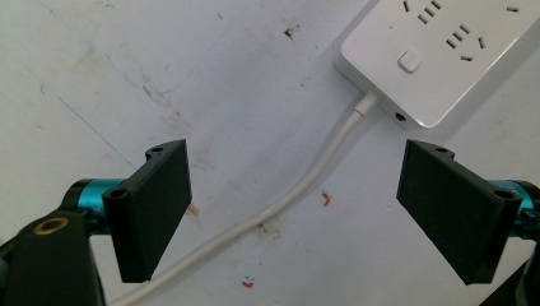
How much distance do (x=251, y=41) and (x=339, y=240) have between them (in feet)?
0.574

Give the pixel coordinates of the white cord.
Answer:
(299, 191)

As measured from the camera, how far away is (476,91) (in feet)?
0.690

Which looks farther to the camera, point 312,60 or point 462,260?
point 312,60

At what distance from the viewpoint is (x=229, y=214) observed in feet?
0.748

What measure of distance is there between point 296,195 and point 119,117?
16.2 centimetres

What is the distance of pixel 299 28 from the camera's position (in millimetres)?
219

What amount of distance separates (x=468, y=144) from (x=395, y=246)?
0.319 ft

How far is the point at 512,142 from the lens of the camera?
0.210 m

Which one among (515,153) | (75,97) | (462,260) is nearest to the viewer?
(462,260)

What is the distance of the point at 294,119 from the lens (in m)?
0.222

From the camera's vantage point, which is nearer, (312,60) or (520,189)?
(520,189)

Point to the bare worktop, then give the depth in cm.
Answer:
(127, 70), 23.1 cm

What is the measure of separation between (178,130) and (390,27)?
17.6cm

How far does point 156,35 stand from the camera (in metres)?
0.228

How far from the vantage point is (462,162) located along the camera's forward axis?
21.3cm

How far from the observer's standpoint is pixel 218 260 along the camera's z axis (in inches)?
9.06

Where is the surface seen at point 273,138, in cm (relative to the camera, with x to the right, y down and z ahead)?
(0.2, -1.2, 22.3)

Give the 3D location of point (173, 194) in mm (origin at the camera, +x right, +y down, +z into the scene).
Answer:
(-34, 14, 97)
